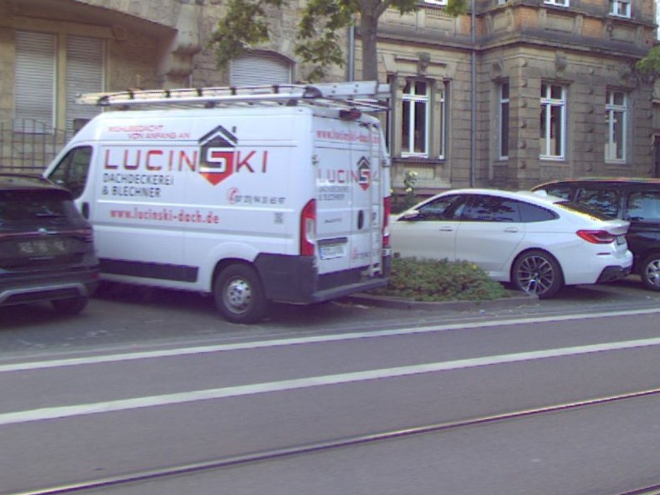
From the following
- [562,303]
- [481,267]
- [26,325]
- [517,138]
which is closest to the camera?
[26,325]

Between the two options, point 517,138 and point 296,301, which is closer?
point 296,301

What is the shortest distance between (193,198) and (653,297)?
6895 millimetres

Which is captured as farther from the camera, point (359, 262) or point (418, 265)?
point (418, 265)

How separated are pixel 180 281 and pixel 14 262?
6.44ft

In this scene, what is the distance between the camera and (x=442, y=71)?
2101 centimetres

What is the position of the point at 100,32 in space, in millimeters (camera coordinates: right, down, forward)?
(-4716, -4261, 16652)

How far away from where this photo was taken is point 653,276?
13457mm

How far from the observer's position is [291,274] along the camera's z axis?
9.01 meters

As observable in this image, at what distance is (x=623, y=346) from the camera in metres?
8.02

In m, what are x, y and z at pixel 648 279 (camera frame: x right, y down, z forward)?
(5.23, 0.49, 13.43)

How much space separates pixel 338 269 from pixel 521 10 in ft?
42.9

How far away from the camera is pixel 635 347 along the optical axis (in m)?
7.94

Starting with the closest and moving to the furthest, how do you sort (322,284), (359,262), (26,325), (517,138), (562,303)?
1. (26,325)
2. (322,284)
3. (359,262)
4. (562,303)
5. (517,138)

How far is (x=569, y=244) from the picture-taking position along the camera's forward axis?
11.9 meters

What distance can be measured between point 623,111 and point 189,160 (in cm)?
1657

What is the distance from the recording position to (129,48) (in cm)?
1690

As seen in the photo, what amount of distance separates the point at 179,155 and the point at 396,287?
3.35 metres

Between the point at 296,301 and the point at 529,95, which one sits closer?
the point at 296,301

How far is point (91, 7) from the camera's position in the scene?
1578 cm

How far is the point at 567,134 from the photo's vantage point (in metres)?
21.4

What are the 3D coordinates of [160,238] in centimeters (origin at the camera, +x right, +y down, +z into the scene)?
(-203, -11, 987)

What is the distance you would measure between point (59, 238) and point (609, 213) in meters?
7.95
